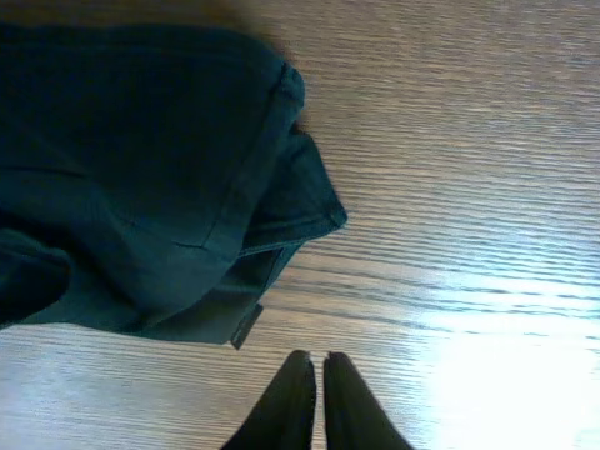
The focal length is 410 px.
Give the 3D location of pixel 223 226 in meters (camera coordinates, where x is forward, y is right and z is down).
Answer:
(0.165, -0.031, 0.001)

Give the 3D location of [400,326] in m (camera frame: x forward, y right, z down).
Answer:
(0.177, 0.045, 0.045)

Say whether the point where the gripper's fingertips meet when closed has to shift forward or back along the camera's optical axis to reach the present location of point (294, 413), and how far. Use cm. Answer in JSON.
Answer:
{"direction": "back", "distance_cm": 3.0}

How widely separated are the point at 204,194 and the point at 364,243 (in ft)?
0.222

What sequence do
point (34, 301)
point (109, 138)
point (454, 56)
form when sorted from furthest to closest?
1. point (34, 301)
2. point (109, 138)
3. point (454, 56)

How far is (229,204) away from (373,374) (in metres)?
0.102

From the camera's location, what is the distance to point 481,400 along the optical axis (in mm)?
184

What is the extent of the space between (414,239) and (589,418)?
0.402 feet

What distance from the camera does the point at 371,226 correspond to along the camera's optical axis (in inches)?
6.48

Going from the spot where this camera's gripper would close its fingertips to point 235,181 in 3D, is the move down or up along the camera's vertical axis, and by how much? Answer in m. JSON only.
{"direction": "up", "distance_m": 0.051}

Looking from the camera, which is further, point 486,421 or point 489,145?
point 486,421

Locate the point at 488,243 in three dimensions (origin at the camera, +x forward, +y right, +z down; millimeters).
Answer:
(161, 77, 7)

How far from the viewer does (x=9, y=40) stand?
0.516 feet

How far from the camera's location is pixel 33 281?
0.186 m

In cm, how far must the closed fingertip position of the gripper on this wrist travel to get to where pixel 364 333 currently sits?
8.9

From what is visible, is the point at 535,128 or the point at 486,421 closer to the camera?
the point at 535,128

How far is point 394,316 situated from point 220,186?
9.2cm

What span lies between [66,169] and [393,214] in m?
0.134

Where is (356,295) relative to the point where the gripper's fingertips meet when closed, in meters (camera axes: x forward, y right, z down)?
(0.080, 0.021, -0.004)

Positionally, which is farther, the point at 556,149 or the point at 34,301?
the point at 34,301

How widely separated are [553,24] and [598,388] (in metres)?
0.156

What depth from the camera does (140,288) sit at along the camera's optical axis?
178 millimetres

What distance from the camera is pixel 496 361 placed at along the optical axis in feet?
0.581

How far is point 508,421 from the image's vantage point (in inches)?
7.33

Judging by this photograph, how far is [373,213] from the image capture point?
0.163m

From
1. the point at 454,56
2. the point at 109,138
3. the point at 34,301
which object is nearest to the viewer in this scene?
the point at 454,56

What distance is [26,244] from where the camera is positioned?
7.04 inches
